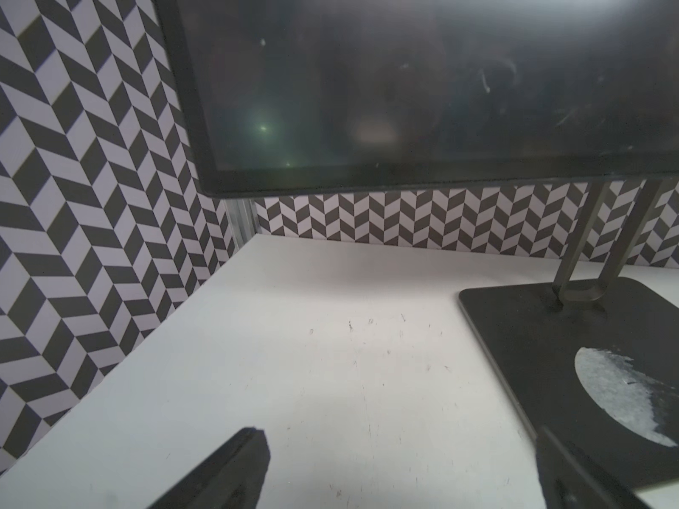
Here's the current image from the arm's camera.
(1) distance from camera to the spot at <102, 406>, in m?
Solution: 0.264 meters.
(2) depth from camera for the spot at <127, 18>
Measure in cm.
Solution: 32.8 centimeters.
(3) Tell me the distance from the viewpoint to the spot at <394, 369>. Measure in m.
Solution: 0.252 meters.
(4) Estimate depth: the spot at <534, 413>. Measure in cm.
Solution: 19.7 centimeters.
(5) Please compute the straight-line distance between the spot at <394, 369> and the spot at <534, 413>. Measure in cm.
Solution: 11.5 centimeters.
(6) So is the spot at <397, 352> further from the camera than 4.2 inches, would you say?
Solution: Yep.
